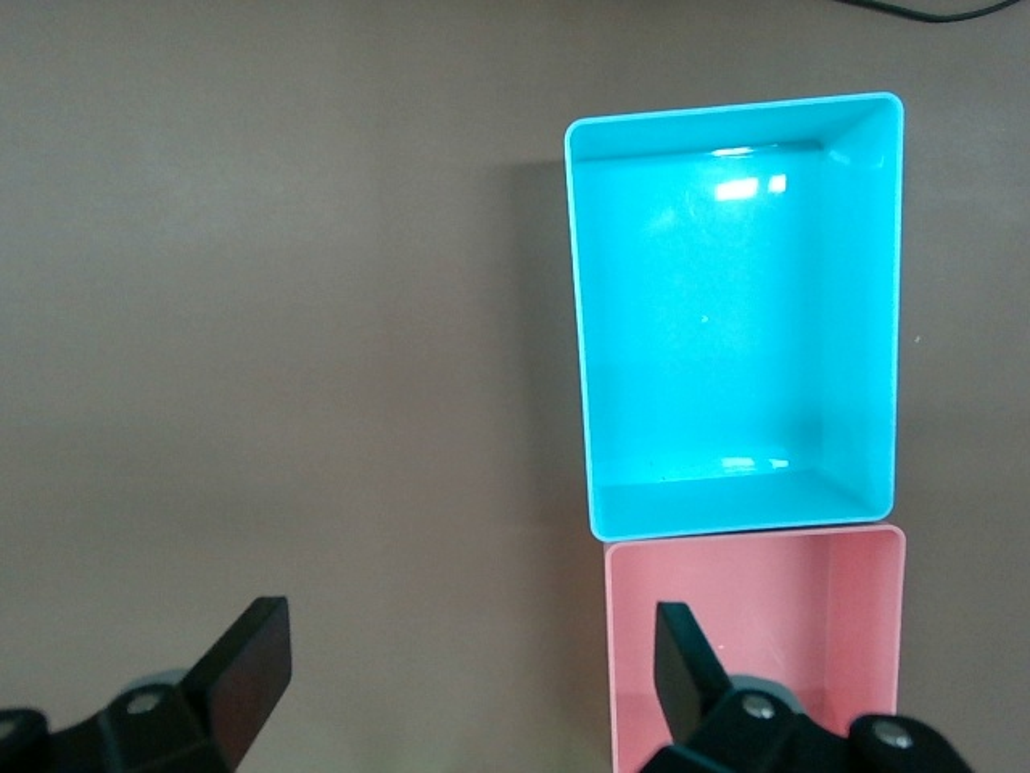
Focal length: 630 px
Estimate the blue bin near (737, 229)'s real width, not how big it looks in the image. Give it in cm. I'd estimate 25.3 centimetres.
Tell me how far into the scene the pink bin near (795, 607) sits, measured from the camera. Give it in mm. Its depth is about 611 millimetres.
